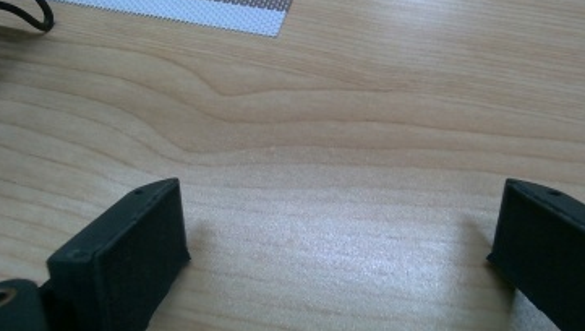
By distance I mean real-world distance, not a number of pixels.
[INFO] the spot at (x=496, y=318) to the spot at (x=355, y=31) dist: 11.1 centimetres
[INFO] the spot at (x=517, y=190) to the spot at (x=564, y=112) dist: 6.5 centimetres
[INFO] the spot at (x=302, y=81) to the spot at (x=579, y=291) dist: 9.9 centimetres
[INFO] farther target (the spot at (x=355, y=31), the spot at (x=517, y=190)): The spot at (x=355, y=31)
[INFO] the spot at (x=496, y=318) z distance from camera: 8.9 centimetres
